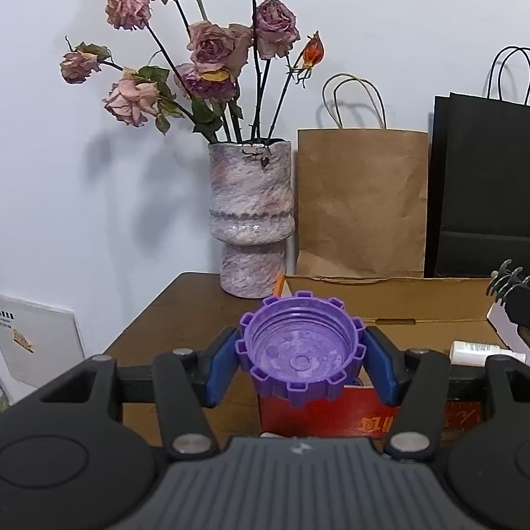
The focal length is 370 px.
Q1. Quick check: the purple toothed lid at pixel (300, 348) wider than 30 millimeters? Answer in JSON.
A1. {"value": true}

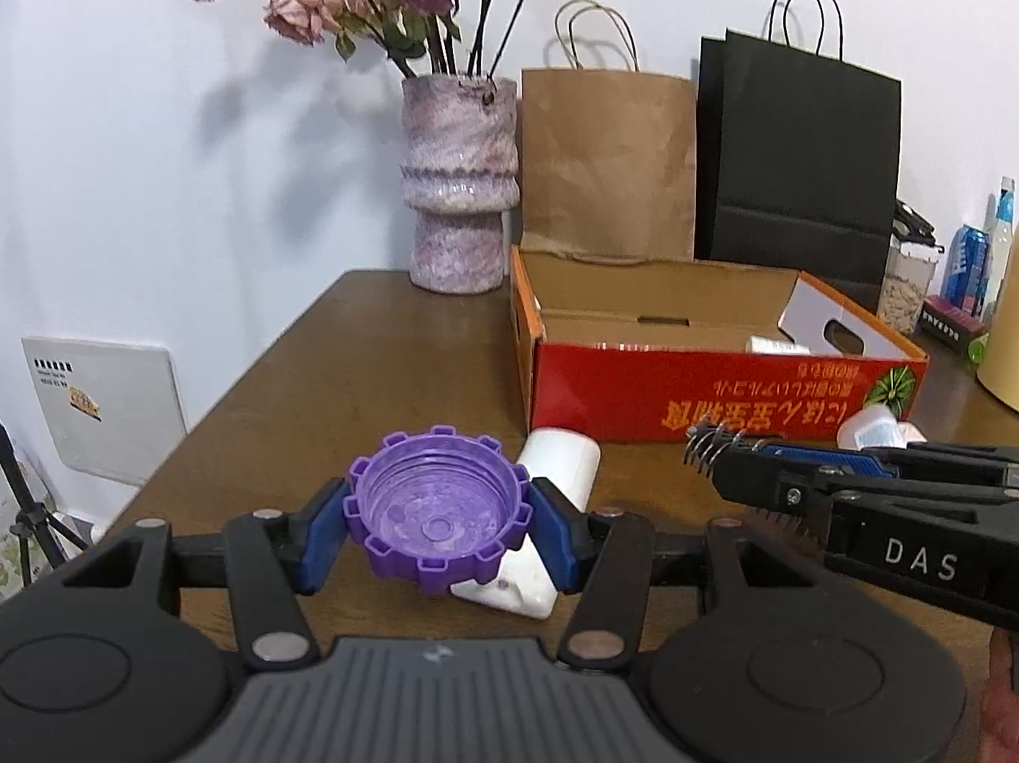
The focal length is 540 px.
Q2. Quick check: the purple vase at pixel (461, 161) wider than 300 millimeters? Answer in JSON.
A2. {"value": false}

